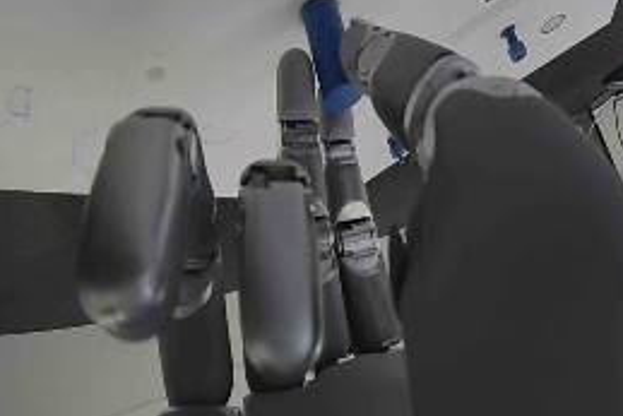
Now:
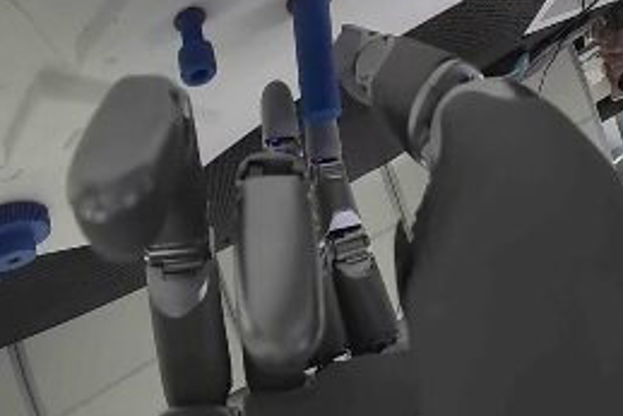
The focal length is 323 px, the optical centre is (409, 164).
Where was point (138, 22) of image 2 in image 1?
[484, 21]
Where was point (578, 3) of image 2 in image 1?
out of view
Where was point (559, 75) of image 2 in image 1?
out of view
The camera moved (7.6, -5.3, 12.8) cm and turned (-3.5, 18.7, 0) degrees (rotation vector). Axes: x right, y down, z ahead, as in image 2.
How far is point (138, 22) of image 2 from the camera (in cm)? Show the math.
In image 1: (484, 21)
Lens distortion: too large to triangulate
Depth by eye ≈ 8.4 cm
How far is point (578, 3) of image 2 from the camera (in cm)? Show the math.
In image 1: out of view, so can't triangulate
Depth by eye ≈ 48.9 cm
